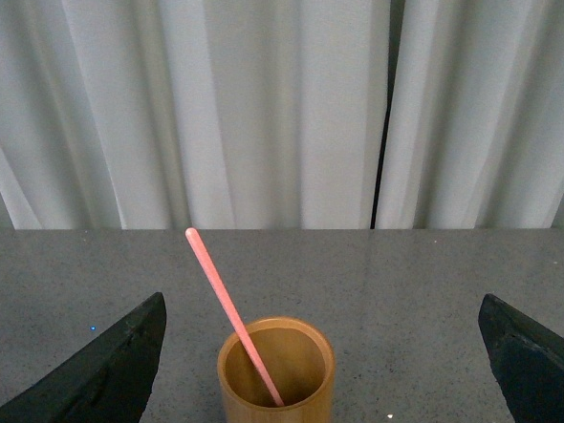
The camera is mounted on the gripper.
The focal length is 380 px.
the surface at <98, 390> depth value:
3 inches.
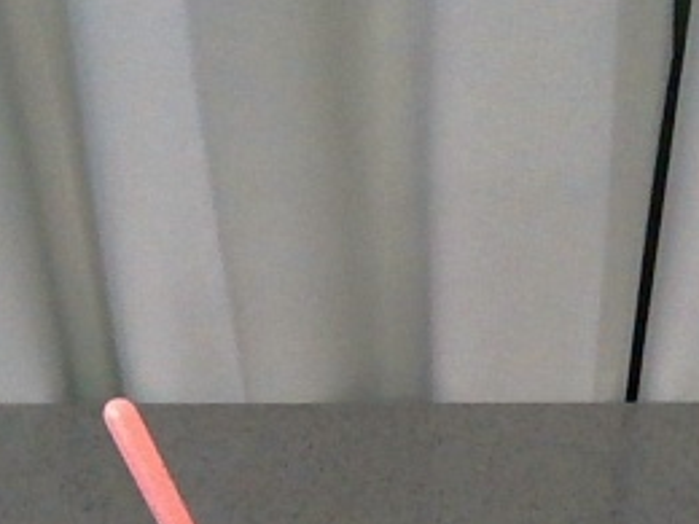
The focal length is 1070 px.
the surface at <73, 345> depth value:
27 inches.
